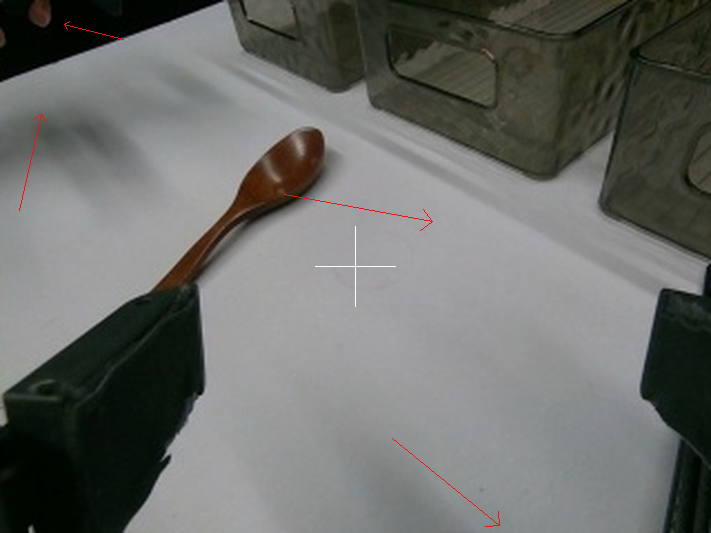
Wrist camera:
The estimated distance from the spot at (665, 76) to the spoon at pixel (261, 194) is eight inches.
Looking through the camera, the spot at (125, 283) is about ten inches away.
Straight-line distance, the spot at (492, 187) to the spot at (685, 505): seven inches.
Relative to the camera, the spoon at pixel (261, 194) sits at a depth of eleven inches.
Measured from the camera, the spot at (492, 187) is ten inches away.
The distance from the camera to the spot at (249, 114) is fourteen inches.
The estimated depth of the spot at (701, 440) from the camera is three inches.
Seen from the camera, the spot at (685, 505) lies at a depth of six inches.
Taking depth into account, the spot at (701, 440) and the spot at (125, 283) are ten inches apart.
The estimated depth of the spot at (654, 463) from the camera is six inches.
